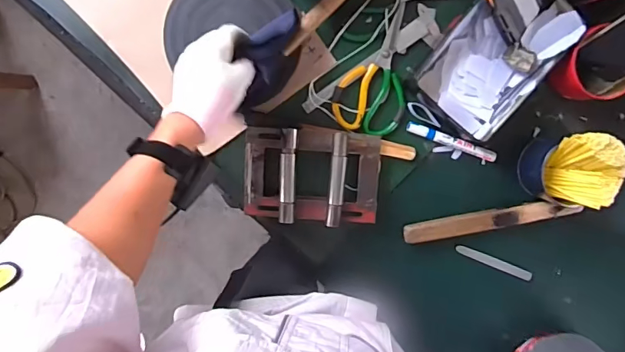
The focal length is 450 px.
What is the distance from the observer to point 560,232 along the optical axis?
0.721 meters

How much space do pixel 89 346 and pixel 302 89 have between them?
46.9 centimetres

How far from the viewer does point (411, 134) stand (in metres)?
0.676

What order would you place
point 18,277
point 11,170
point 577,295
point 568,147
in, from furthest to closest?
point 11,170
point 577,295
point 568,147
point 18,277

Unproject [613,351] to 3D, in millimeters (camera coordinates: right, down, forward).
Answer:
(511, 298, 758)

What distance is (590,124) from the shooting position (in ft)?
2.266

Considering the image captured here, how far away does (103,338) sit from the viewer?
11.88 inches

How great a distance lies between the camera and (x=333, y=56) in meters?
0.659

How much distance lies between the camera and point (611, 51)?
1.154 meters

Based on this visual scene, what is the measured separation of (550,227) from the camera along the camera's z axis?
2.373 feet

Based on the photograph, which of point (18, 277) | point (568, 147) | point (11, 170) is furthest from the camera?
point (11, 170)

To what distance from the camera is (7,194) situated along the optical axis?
1467mm

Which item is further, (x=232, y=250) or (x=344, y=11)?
(x=232, y=250)

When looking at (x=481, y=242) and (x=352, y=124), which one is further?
(x=481, y=242)

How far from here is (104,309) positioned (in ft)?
0.975

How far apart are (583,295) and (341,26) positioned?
1.925 feet

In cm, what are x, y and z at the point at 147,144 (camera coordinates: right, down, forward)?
(-18.0, -3.5, 48.8)

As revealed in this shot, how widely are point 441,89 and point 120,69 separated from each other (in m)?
0.468

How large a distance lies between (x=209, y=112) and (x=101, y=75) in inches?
10.44

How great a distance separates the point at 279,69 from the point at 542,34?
36.9cm

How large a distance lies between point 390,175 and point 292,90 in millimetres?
198

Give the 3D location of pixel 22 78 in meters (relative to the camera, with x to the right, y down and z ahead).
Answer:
(-0.849, -0.284, 1.309)
